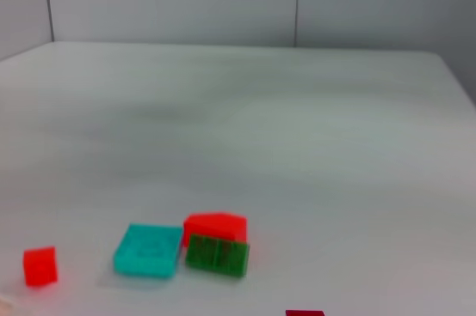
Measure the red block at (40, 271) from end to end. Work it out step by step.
Actual span ≈ 1.8 cm
Edges: (38, 249), (42, 286)
Apparent span = √((42 - 38)² + (286 - 249)²) = 37 px
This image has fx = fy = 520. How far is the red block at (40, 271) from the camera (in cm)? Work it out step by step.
Distance from the camera = focal length × actual span / apparent span = 520 × 1.8 / 37 = 25.3 cm
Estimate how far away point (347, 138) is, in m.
0.443
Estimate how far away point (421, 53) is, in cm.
72.9
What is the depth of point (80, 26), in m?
0.847
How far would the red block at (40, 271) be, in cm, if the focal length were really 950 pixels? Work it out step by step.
Distance from the camera = focal length × actual span / apparent span = 950 × 1.8 / 37 = 46.2 cm
